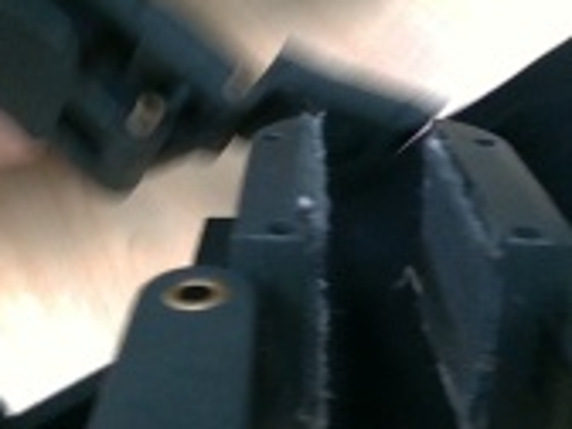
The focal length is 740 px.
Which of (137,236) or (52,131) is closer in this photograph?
(52,131)

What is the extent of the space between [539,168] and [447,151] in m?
0.073

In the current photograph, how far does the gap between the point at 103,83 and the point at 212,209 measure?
2.13 inches

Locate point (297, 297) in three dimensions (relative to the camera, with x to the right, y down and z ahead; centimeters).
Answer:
(0.1, 0.8, 7.7)

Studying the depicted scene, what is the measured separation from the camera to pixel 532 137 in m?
0.163

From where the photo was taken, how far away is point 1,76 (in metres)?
0.131

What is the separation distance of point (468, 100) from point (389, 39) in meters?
0.029

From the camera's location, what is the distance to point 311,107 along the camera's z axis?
14.4cm

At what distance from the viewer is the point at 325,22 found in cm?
19.9

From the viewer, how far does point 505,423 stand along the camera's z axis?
0.079 metres

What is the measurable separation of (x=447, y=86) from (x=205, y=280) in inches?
4.79

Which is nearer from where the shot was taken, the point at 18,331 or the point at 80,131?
the point at 80,131

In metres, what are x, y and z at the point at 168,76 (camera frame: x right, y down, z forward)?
(-0.021, -0.024, 0.130)

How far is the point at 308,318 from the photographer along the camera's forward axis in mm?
78

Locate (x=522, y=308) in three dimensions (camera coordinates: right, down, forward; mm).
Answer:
(24, 9, 76)

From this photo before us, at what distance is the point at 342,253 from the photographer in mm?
158

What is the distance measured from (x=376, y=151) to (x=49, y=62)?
6.7 cm

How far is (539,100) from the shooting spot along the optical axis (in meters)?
0.168

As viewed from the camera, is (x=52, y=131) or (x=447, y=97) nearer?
(x=52, y=131)

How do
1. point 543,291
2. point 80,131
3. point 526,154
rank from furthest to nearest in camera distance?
point 526,154
point 80,131
point 543,291

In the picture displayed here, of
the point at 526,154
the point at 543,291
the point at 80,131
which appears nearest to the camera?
the point at 543,291

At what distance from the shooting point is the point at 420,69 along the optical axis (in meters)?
0.183

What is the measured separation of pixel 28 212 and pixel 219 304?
5.26 inches
